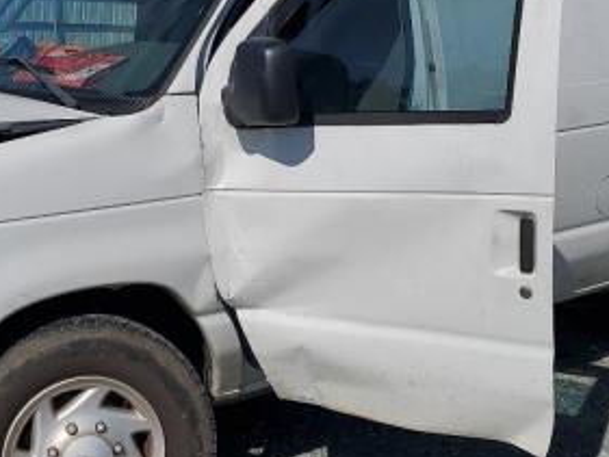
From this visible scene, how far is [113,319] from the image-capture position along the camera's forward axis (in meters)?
3.57

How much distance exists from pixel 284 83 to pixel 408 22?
61cm

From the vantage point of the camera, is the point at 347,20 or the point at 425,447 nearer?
the point at 347,20

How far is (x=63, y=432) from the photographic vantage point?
3474mm

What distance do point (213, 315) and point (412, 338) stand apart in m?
0.67

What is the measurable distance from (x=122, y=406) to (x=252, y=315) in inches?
20.0

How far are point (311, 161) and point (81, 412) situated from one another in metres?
1.03

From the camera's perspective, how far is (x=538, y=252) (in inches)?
130

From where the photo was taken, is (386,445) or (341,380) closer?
(341,380)

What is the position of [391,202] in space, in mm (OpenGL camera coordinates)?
(259, 78, -3523)

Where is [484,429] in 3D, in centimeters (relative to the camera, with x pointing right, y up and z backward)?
(53, -60, -351)

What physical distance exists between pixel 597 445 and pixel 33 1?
288 cm

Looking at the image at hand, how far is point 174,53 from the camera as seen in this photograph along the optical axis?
3801 millimetres

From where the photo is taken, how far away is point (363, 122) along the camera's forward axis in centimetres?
360

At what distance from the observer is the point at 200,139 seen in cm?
369

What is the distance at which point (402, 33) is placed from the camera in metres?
3.85

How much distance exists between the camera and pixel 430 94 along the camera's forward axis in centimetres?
367

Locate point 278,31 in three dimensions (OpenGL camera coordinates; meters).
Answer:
(-0.08, 0.63, -3.77)

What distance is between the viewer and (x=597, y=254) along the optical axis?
5076 mm

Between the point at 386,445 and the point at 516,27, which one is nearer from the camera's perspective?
the point at 516,27

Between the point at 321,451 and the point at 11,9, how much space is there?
2.15 meters
